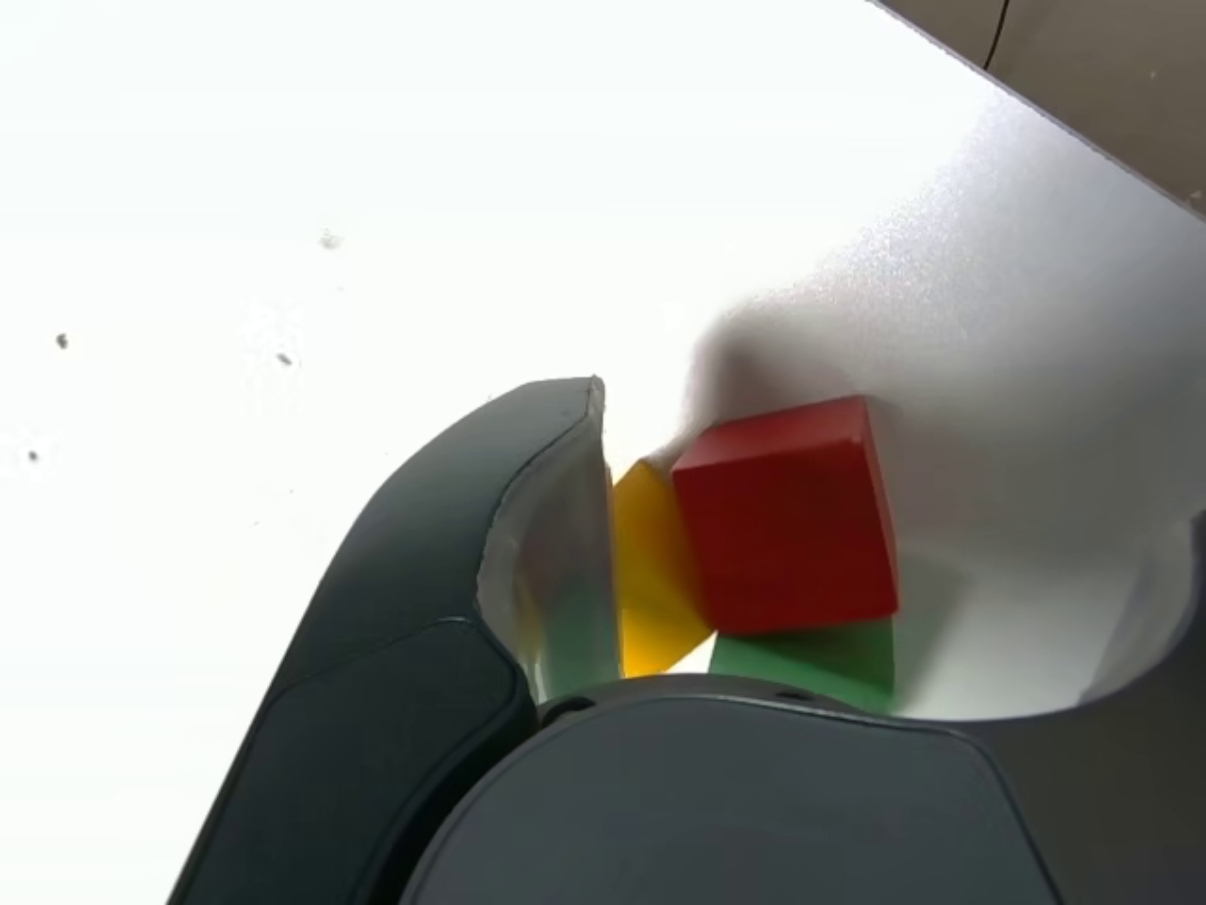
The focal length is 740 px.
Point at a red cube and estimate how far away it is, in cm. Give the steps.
Pixel: (781, 489)
Edge pixels: (692, 543), (883, 503)
Span in pixels = sqrt((883 - 692)**2 + (543 - 503)**2) = 195 px
Actual span ~ 4.0 cm
Depth = focal length * actual span / span in pixels = 740 * 4.0 / 195 = 15.2 cm
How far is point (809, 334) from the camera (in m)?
0.18
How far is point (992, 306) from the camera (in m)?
0.16
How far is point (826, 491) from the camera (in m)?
0.15
